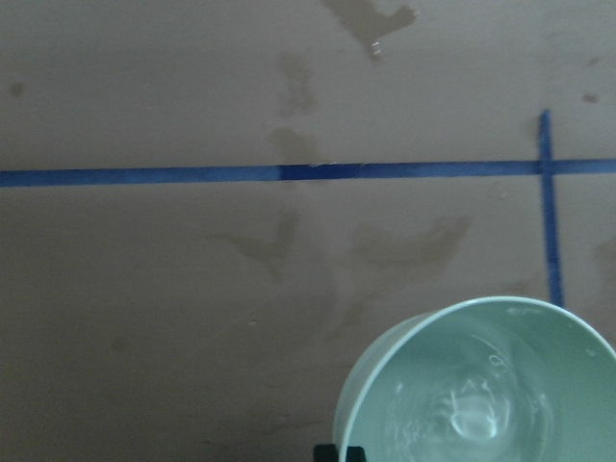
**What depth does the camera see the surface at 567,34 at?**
31.3 centimeters

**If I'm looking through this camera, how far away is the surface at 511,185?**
30.6 centimeters

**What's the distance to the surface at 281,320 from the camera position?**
28.6 centimeters

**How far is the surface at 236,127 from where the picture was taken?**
28.4 centimeters

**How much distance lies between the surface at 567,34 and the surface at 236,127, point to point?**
24.1 centimeters

